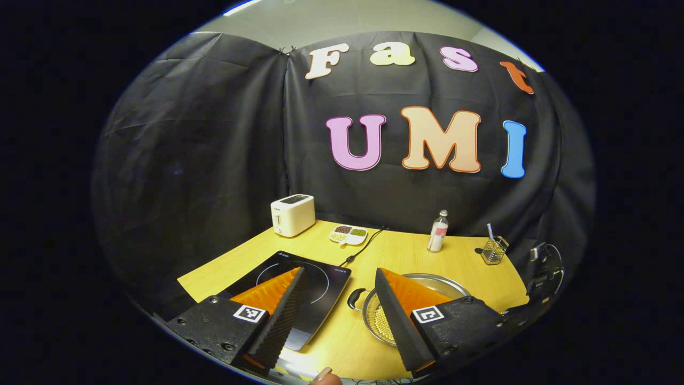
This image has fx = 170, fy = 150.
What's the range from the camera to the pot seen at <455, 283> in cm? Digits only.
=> 30.6
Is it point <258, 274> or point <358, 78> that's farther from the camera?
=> point <358, 78>
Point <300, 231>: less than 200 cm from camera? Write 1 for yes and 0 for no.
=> 1
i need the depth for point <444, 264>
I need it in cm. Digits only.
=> 48.2
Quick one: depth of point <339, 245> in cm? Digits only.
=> 66.4
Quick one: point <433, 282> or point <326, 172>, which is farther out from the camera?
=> point <326, 172>
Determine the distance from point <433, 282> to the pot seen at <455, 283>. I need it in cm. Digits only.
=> 6.0
